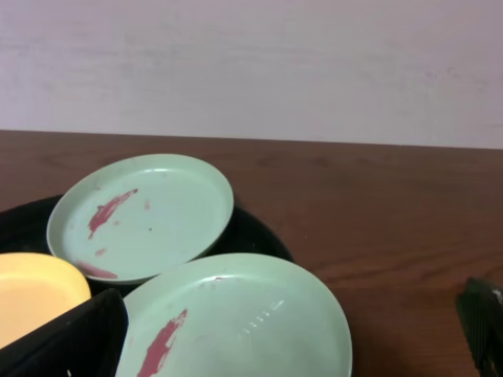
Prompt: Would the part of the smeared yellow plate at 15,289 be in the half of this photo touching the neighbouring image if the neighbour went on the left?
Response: yes

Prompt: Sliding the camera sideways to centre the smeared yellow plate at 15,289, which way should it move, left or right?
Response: left

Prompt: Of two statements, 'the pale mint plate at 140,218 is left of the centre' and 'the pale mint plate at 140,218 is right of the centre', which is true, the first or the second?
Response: the first

